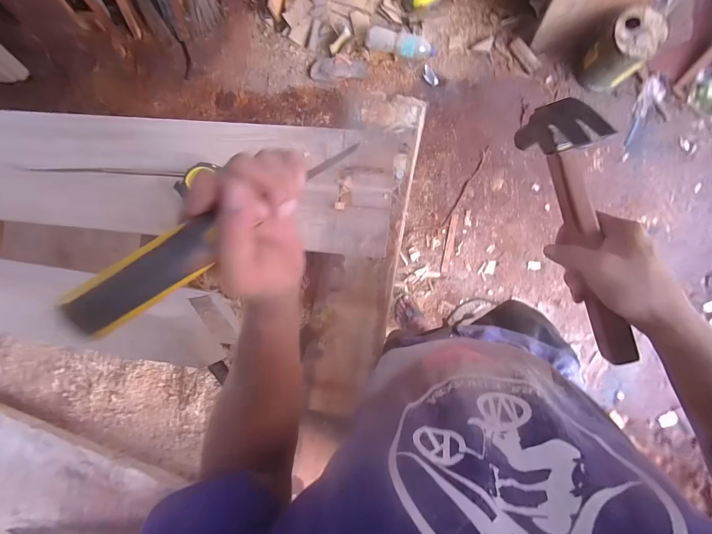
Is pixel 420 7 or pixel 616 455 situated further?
pixel 420 7

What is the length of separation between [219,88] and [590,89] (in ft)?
5.045

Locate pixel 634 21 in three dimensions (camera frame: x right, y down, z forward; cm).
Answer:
(91.6, -80.7, 104.1)

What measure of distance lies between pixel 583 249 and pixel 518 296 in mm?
1035

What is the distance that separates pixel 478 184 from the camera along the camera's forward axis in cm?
127.4

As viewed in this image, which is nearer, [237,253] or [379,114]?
[237,253]

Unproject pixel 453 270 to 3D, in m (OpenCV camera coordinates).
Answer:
(0.396, 0.016, 1.287)

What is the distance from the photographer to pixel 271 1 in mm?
1343

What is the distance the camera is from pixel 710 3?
1069mm

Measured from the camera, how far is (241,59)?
1.425 m

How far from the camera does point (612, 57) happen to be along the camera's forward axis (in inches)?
43.37

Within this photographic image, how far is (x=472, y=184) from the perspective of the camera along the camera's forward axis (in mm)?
1275

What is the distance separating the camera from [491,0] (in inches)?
50.56

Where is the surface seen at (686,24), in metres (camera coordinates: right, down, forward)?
(1.168, -0.859, 1.120)

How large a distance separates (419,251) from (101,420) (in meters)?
1.072

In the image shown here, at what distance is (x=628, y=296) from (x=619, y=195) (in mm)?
1213

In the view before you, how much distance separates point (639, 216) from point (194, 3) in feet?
6.618

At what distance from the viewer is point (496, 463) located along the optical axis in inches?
8.50

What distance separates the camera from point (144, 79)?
150.5 cm

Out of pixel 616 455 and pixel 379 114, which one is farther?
pixel 379 114

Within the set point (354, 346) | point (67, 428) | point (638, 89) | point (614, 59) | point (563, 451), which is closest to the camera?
point (563, 451)

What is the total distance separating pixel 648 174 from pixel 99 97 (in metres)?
2.438

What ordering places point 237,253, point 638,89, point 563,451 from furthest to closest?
point 638,89, point 563,451, point 237,253
